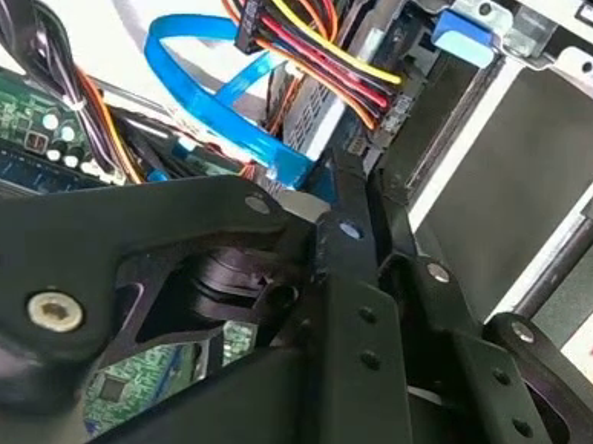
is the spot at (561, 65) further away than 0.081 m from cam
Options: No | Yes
Yes

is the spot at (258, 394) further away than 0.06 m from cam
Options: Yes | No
Yes

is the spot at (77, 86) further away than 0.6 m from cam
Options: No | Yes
No

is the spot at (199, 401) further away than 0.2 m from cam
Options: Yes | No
No

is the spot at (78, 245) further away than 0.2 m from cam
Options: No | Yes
No

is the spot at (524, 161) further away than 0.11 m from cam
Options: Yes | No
Yes

